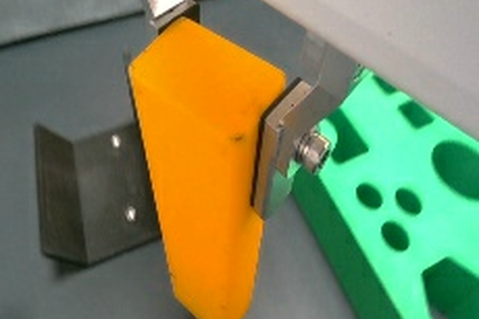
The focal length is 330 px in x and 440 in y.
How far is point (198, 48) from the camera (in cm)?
13.3
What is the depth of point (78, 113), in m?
0.383
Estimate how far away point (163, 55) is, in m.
0.133
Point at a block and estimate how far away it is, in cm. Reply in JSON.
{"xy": [200, 99], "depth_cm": 12.2}
